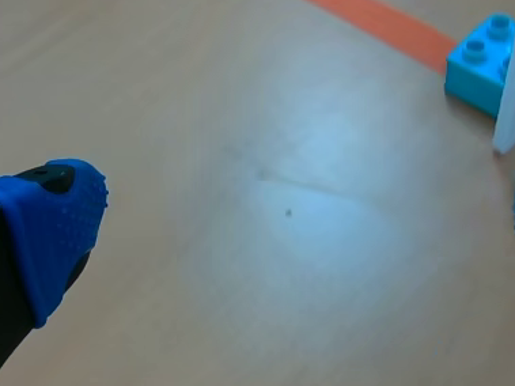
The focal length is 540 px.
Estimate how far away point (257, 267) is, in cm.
19.6
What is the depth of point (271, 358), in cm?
17.8
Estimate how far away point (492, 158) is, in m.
0.204
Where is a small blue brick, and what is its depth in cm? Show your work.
Pixel: (481, 63)
Edges: (468, 103), (487, 18)
Size in the image = √((487 − 468)² + (103 − 18)²) = 87 px
True size ≈ 3.6 cm
Depth = focal length × true size ÷ size in the image = 540 × 3.6 ÷ 87 = 22.3 cm
